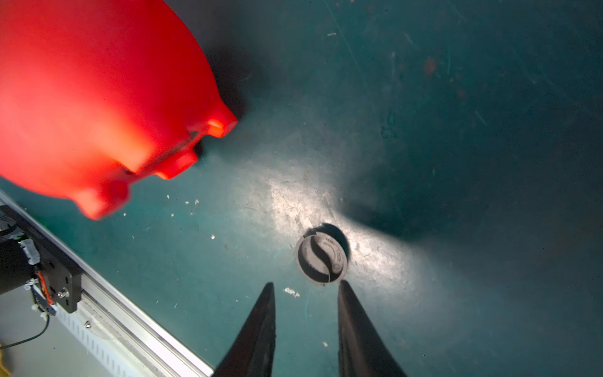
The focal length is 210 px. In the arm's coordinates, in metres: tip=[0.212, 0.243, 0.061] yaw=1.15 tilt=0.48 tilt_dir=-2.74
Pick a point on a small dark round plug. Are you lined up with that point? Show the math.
Small dark round plug: pixel (321, 258)
Going straight down, the gripper lands at: (329, 246)
Offset right in the picture: about -0.006 m
Offset up in the picture: about -0.009 m
Picture right, in the arm's axes = (cos(yaw), sin(yaw)) = (cos(1.15), sin(1.15)) = (0.408, 0.913)
Picture up, in the arm's axes = (-sin(yaw), cos(yaw)) = (-0.913, 0.408)
Move = offset right * picture right + offset up * picture up = -0.006 * (0.408, 0.913) + (-0.009) * (-0.913, 0.408) = (0.006, -0.009) m
New position = tip + move = (0.212, 0.243) + (0.006, -0.009) = (0.218, 0.234) m
Length of the move = sqrt(0.006^2 + (-0.009)^2) = 0.011 m
Lined up (within 0.02 m)? 0.011 < 0.02, so yes
